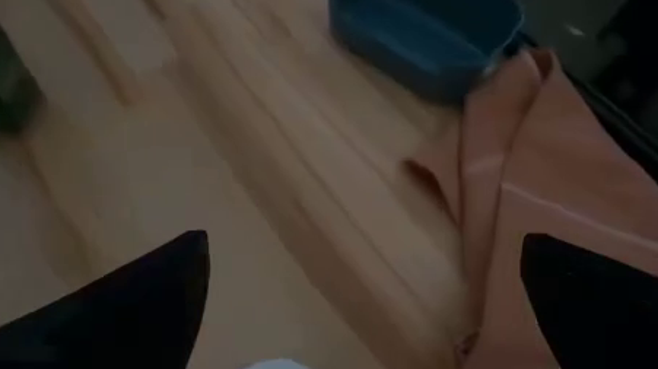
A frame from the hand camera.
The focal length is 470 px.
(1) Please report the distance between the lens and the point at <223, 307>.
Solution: 30 cm
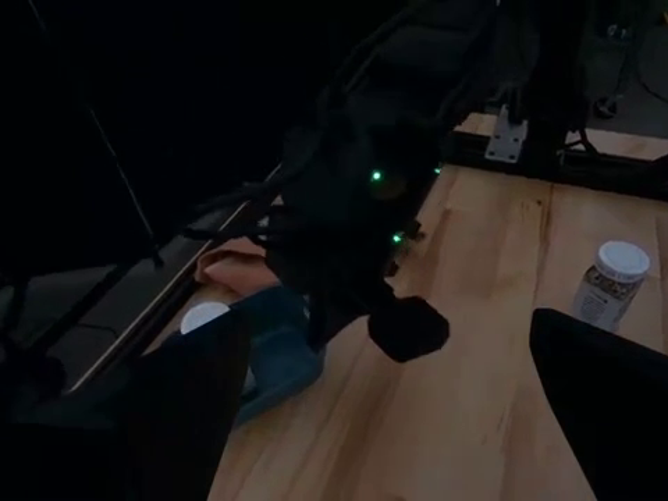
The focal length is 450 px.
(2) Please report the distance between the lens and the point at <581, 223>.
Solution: 61 cm
